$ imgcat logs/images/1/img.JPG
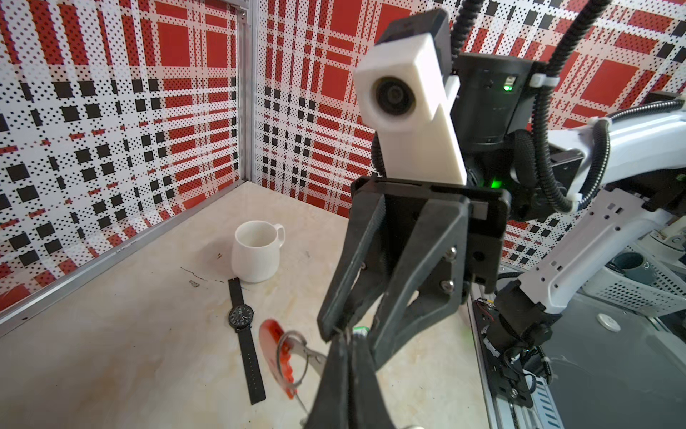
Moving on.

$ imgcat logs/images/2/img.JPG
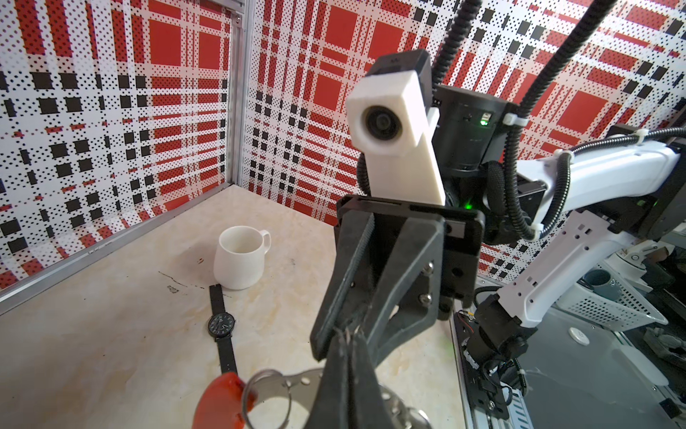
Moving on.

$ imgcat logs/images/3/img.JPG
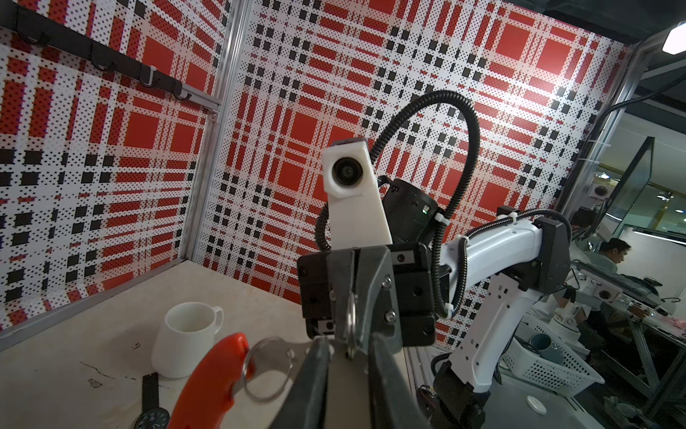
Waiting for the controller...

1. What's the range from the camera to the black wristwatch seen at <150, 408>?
36.4 cm.
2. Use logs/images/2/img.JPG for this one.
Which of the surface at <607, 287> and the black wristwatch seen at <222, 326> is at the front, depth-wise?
The black wristwatch seen at <222, 326>.
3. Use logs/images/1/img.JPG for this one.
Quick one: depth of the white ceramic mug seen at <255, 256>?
45.1 cm.
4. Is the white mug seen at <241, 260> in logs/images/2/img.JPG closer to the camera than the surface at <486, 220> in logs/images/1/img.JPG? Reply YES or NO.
NO.
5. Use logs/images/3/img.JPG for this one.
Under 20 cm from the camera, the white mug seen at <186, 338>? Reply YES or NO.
NO.
